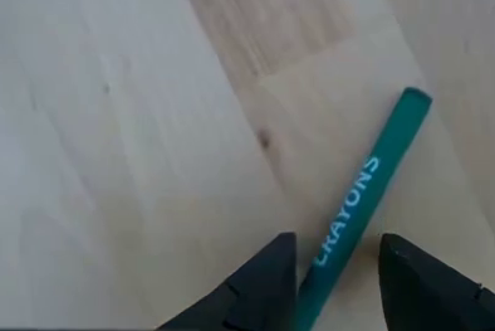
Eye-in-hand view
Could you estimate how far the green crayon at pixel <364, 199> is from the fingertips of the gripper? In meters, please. about 0.016 m
